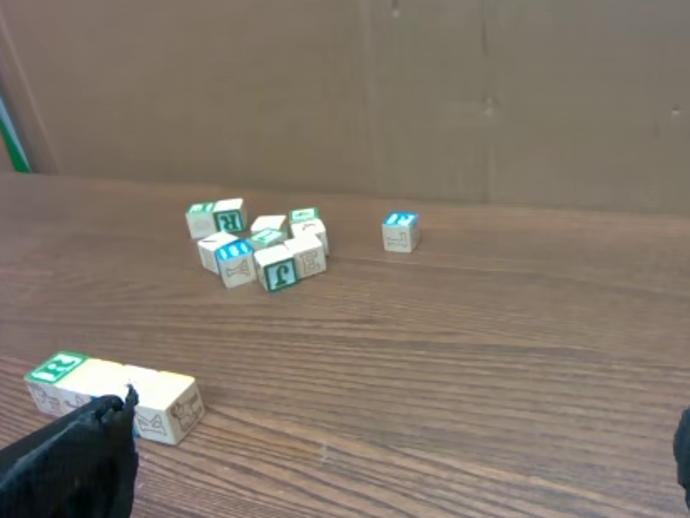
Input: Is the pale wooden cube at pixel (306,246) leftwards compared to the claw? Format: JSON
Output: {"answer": true}
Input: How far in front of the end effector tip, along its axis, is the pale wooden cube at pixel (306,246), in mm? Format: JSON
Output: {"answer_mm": 387}
